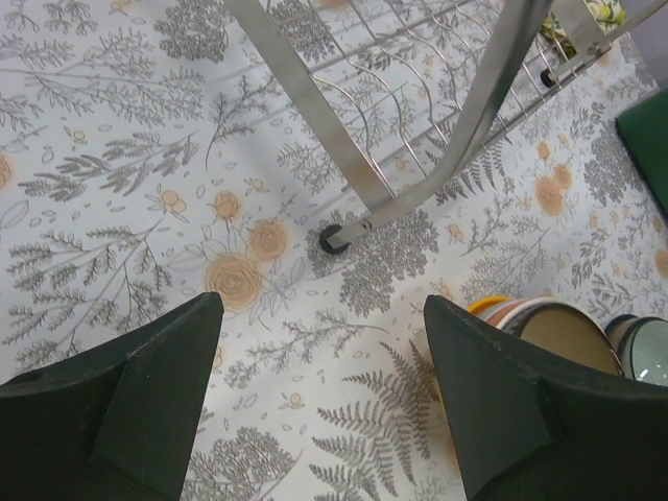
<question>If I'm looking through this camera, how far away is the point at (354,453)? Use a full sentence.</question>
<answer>The distance from the camera to the point at (354,453) is 29.7 cm.</answer>
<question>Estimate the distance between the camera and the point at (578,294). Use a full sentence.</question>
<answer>Relative to the camera, the point at (578,294) sits at a depth of 44.2 cm.</answer>
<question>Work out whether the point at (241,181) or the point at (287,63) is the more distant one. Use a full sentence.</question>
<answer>Measured from the camera, the farther of the point at (241,181) and the point at (287,63) is the point at (241,181).</answer>
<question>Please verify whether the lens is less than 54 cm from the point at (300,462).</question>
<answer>Yes</answer>
